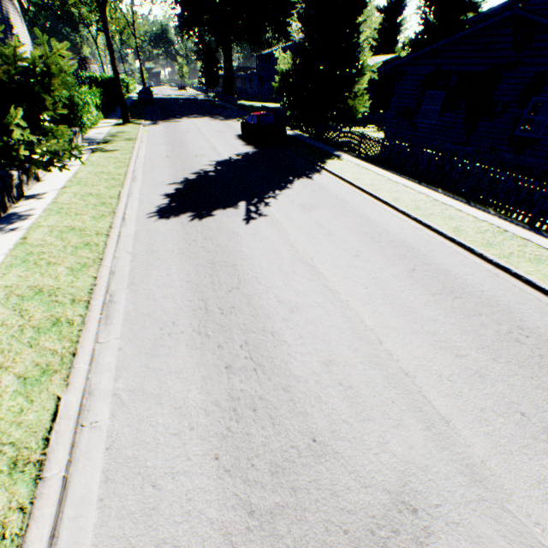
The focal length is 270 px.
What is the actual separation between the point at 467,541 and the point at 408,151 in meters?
14.1

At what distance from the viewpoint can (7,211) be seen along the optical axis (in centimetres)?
770

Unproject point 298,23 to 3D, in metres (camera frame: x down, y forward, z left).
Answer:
(-17.14, 18.75, -1.67)

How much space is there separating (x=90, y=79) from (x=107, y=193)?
6825 cm

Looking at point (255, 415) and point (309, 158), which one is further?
point (309, 158)

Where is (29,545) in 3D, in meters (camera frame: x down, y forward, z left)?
(2.32, 2.35, 2.10)

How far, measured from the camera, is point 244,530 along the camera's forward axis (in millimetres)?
2574

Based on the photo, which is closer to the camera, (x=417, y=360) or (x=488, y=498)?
(x=488, y=498)

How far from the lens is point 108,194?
9148 millimetres

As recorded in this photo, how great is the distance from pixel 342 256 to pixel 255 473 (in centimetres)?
501

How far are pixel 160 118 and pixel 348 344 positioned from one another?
1192 inches

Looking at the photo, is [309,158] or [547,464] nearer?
[547,464]

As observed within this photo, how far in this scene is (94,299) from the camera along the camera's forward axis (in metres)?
4.92

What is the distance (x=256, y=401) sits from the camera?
3.62 m

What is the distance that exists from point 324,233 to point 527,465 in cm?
593

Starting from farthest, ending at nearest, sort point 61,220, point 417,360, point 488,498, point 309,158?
point 309,158 > point 61,220 > point 417,360 > point 488,498

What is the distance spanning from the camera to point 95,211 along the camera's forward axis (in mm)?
7984

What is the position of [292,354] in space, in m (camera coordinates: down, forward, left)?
(1.25, 4.27, -0.29)

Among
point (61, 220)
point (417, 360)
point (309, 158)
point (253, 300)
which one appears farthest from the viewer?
point (309, 158)

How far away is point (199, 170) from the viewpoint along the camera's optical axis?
12.4m

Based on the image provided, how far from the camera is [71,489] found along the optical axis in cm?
277

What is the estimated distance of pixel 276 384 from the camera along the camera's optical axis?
3.83m

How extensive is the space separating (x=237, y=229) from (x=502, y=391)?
21.2ft
